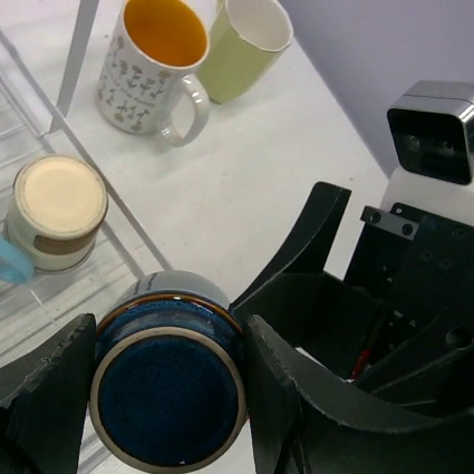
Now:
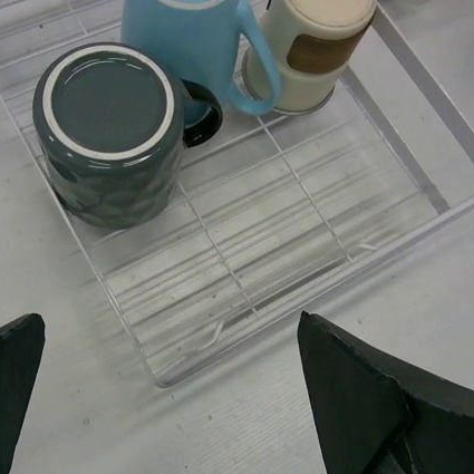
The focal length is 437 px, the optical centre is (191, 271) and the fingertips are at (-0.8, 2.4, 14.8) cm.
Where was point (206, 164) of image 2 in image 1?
out of view
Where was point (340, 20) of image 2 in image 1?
[72, 226]
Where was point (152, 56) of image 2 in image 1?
out of view
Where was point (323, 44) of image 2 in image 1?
[60, 242]
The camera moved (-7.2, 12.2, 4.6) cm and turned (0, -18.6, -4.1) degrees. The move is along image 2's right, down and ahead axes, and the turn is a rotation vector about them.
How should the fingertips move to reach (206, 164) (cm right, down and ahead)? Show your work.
Match in image 1: out of view, so can't triangulate
Estimated depth ≈ 37.9 cm
Right of the camera = (x - centre x) * depth / focal length = (206 - 191) * 37.9 / 437 = 1.3 cm
Down from the camera = (y - centre y) * depth / focal length = (164 - 271) * 37.9 / 437 = -9.3 cm
Offset = (right, down, depth) - fingertips = (1.3, -9.3, 37.9) - (-0.8, 2.4, 14.8) = (2.1, -11.7, 23.1) cm
Between the fingers? no
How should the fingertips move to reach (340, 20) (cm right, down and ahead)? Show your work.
Match in image 1: (72, 226)
Lens distortion: small
Corrected for the turn = (72, 226) rotated by (0, 18.6, 4.1) degrees = (220, 224)
Disparity in y = 224 - 20 = 204 px
Pixels from centre = 224 - 271 = -47 px
Depth = (focal length * move down - pixels from centre * move ahead) / disparity = (437 * 12.2 - (-47) * 4.6) / 204 = (5331.4 - (-216.2)) / 204 = 5547.6 / 204 = 27.2 cm
Right of the camera ≈ 9.5 cm
Down from the camera ≈ -15.8 cm
Offset = (right, down, depth) - fingertips = (9.5, -15.8, 27.2) - (-0.8, 2.4, 14.8) = (10.3, -18.2, 12.4) cm
Between the fingers? no
